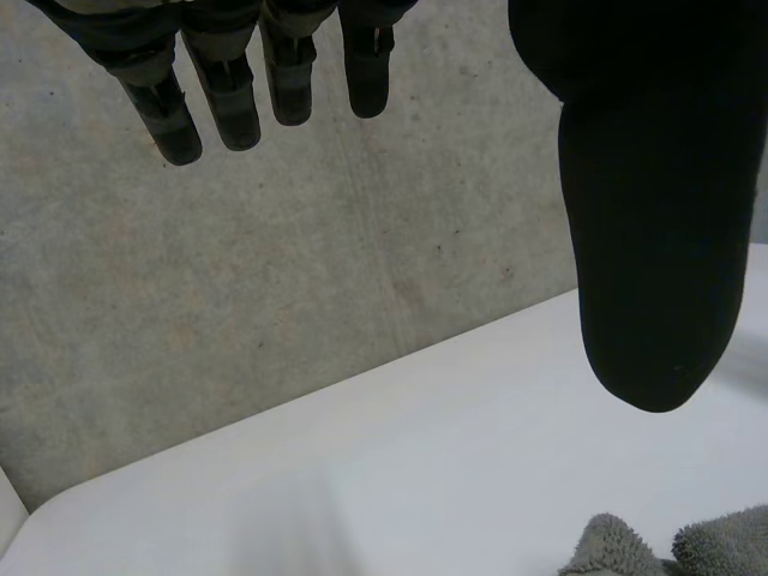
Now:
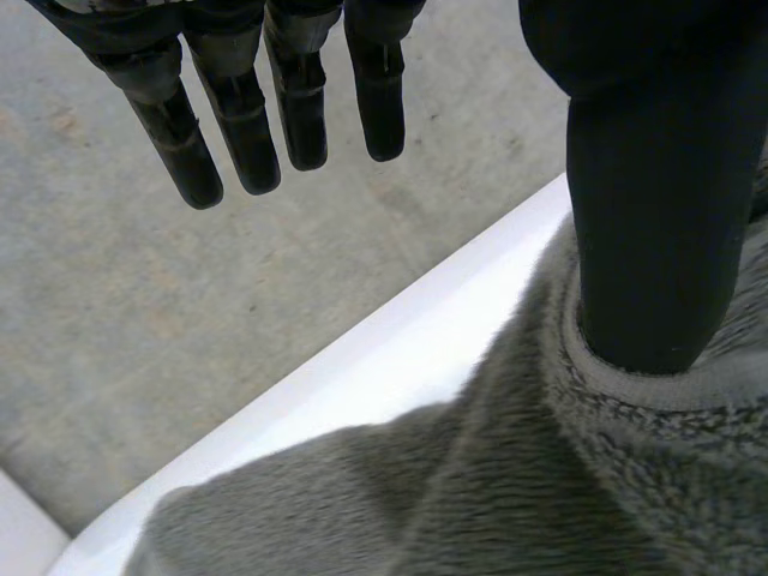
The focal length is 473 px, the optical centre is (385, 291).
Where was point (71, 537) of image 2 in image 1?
[27, 508]
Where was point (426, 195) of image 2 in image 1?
[430, 291]
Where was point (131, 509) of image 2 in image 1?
[102, 498]
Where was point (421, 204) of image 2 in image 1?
[424, 298]
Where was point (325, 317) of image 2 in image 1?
[318, 368]
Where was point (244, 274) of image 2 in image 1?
[262, 315]
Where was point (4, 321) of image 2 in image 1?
[29, 297]
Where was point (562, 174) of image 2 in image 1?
[534, 305]
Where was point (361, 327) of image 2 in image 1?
[346, 385]
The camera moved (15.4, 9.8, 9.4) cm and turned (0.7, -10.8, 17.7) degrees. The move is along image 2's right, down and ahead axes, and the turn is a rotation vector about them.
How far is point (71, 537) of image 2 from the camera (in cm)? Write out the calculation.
In image 1: (27, 508)
Lens distortion: small
Corrected for the turn = (27, 508) rotated by (-0.7, 10.8, -17.7) degrees = (220, 570)
Shift in x = 220 - 71 = 149 px
Pixels from centre = 220 - 385 = -165 px
Depth = (focal length * move right - pixels from centre * move ahead) / shift = (473 * 15.4 - (-165) * 9.4) / 149 = (7284.2 - (-1551)) / 149 = 8835.2 / 149 = 59.3 cm
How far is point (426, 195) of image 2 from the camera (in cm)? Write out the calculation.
In image 1: (430, 291)
Lens distortion: small
Corrected for the turn = (430, 291) rotated by (-0.7, 10.8, -17.7) degrees = (520, 269)
Shift in x = 520 - 426 = 94 px
Pixels from centre = 520 - 385 = 135 px
Depth = (focal length * move right - pixels from centre * move ahead) / shift = (473 * 15.4 - 135 * 9.4) / 94 = (7284.2 - 1269) / 94 = 6015.2 / 94 = 64.0 cm
